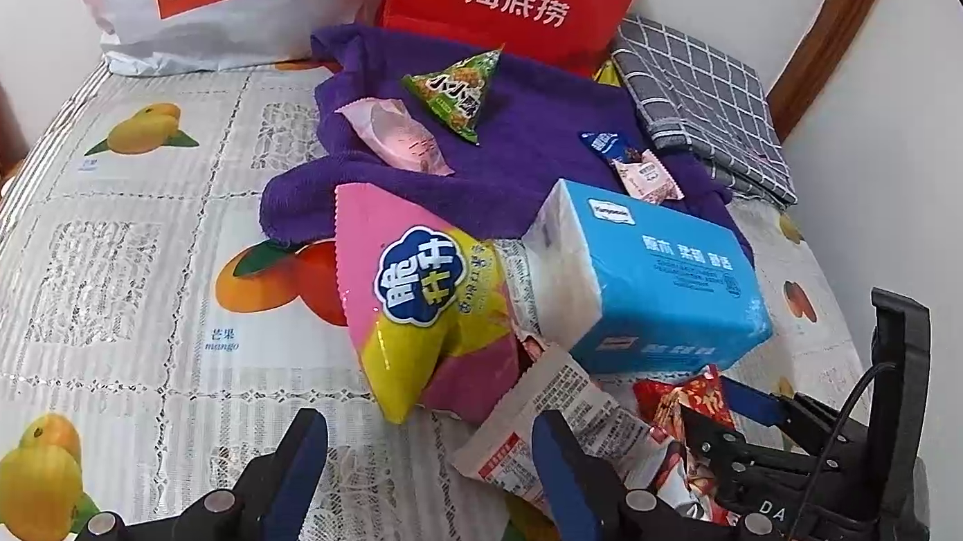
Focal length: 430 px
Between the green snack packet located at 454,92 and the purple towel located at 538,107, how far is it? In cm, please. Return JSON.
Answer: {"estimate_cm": 12.4}
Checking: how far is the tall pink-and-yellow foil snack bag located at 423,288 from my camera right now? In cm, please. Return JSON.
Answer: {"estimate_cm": 15.5}
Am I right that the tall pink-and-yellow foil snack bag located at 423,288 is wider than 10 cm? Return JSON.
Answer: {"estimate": false}
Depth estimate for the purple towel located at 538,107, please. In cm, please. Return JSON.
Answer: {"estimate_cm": 35.7}
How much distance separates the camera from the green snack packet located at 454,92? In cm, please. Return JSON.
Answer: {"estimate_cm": 27.3}
